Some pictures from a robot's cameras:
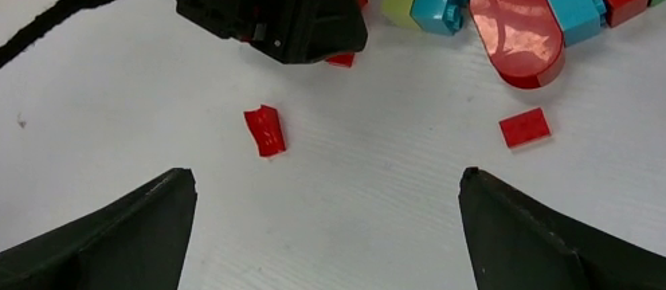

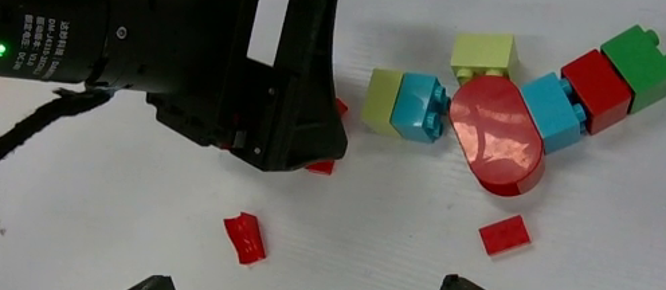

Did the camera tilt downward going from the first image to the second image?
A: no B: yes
A
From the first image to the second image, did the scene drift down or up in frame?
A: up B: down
B
